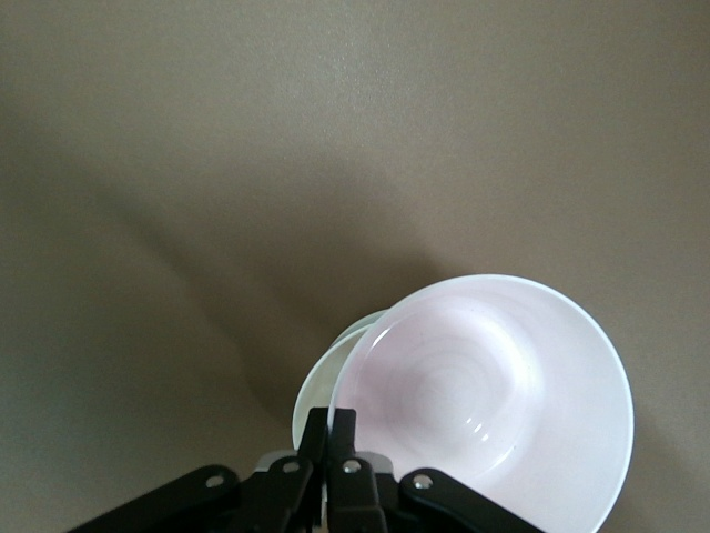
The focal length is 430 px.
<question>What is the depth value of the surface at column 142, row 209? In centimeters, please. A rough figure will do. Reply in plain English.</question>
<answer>Around 22 cm.</answer>
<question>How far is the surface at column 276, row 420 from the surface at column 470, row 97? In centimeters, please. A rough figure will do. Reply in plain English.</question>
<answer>roughly 21 cm</answer>
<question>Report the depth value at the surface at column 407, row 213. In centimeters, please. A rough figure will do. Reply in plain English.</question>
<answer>Around 23 cm.</answer>
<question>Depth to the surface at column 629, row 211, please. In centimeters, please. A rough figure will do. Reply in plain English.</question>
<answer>Approximately 23 cm.</answer>
